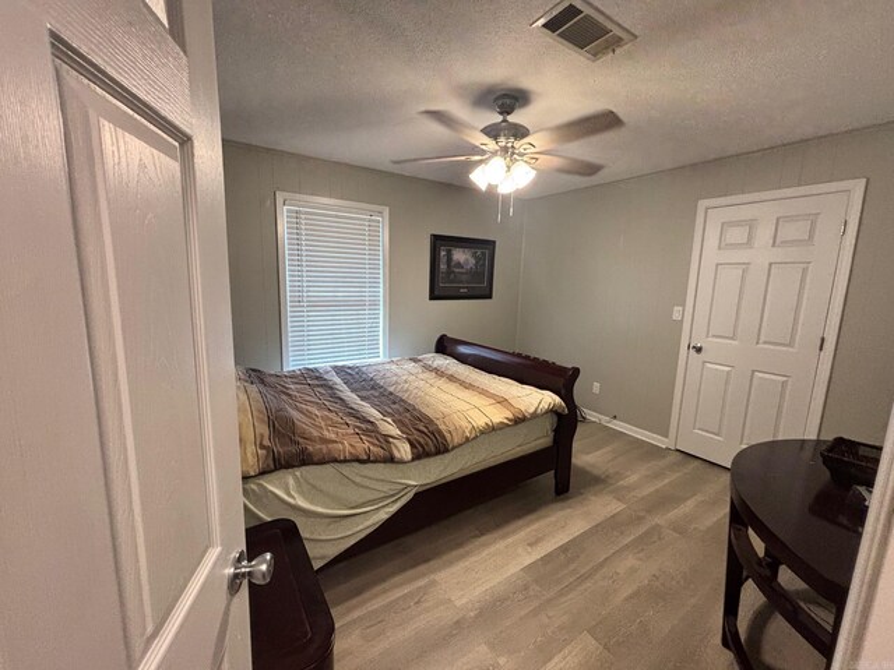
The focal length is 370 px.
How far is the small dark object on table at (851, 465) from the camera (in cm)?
139.1
